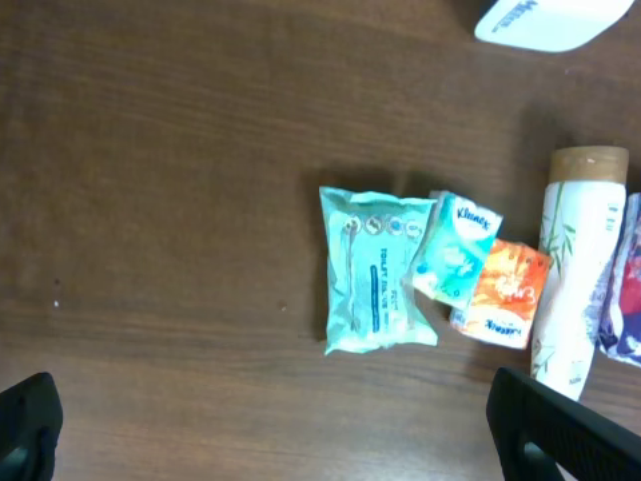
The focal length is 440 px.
1. Please estimate the real-world length of the orange packet at (497, 318), taking its longest visible dimension.
7.6 cm.
2. Jaw opening for the tan cap?
2.4 cm.
3. How wide must the gripper open to fit around the orange packet at (497, 318)?
4.7 cm.
